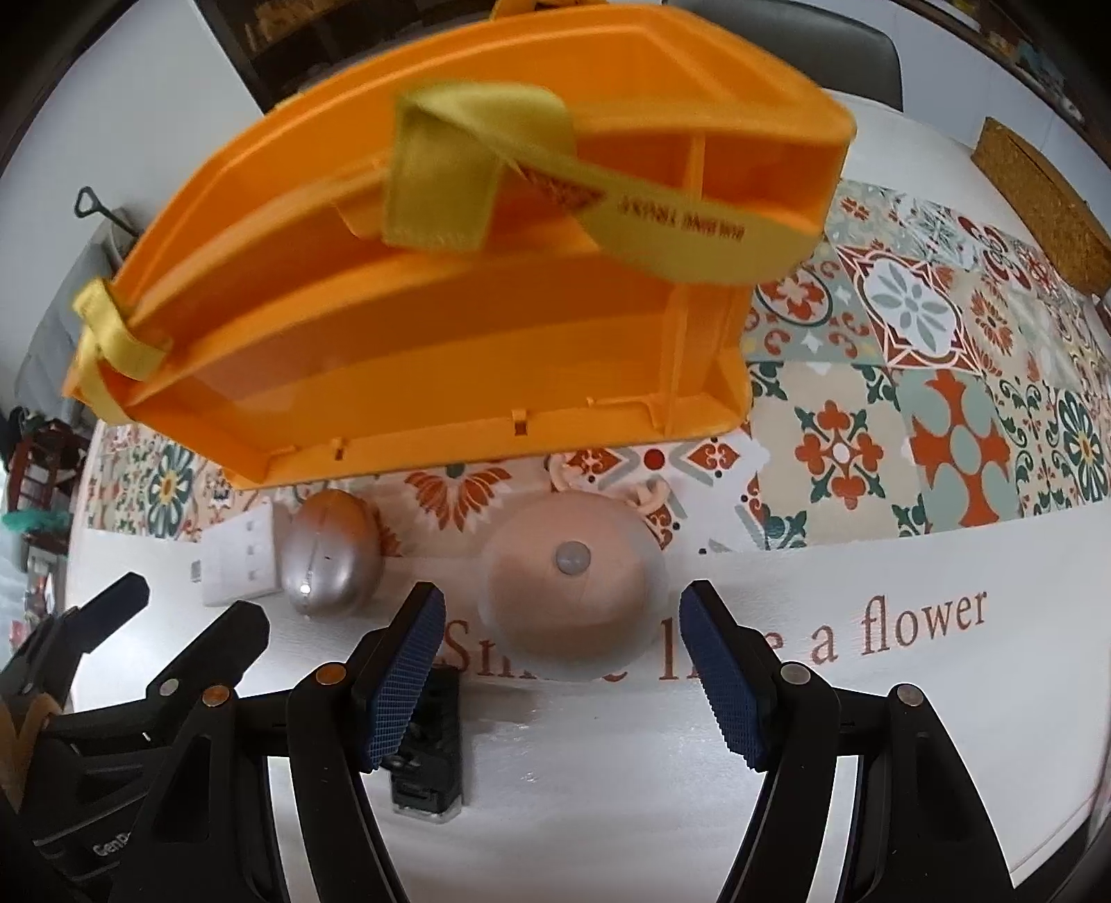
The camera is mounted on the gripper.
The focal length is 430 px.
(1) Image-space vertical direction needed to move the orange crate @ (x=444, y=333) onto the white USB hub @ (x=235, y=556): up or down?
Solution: down
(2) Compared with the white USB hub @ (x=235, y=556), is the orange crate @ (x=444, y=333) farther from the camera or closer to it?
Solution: closer
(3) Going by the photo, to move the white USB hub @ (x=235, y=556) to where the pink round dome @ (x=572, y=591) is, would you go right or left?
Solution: right
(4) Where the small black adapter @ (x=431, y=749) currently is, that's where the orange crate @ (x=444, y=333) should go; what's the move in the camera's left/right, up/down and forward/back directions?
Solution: 15 millimetres to the left / 154 millimetres down / 15 millimetres forward
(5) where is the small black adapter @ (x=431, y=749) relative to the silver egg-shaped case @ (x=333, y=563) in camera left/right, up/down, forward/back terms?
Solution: 47 millimetres to the right / 71 millimetres down / 24 millimetres back
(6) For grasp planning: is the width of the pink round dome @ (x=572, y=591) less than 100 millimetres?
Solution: yep
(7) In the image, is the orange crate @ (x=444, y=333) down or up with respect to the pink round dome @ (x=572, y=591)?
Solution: up
